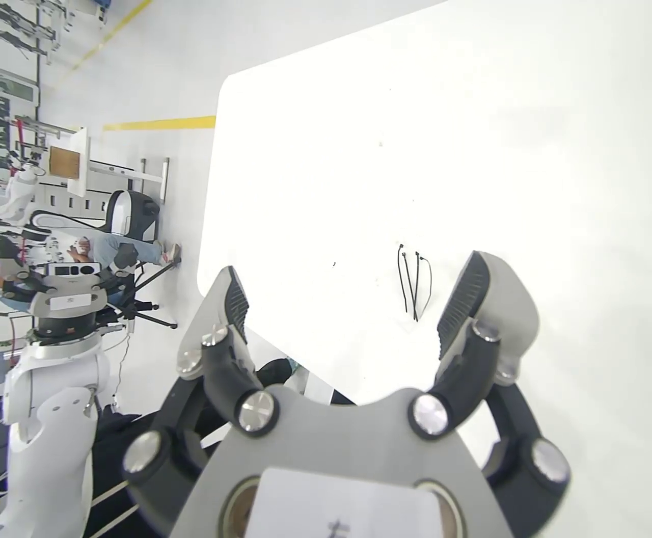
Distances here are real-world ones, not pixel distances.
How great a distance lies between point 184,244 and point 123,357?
2.296 meters

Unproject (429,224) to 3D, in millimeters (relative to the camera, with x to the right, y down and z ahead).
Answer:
(113, -36, 308)

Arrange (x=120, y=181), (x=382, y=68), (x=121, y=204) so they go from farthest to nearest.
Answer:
(x=120, y=181), (x=121, y=204), (x=382, y=68)

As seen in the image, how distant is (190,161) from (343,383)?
8.319ft

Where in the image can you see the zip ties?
(416, 276)

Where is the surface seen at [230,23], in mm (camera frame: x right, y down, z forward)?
(-913, -1811, 1799)

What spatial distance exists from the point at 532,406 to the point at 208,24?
309.7 cm

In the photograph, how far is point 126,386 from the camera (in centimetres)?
304.2

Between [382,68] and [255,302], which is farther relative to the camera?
[255,302]

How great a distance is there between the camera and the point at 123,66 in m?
3.117

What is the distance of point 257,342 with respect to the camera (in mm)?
1616

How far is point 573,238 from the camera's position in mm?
230

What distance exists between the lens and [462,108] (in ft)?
0.939

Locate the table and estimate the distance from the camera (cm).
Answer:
(317, 204), 41.9 cm

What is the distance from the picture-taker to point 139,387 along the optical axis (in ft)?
9.149

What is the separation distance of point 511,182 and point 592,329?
0.549 ft

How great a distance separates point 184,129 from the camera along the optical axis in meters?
2.205

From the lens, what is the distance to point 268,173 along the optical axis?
0.498 meters

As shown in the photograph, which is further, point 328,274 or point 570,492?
point 328,274
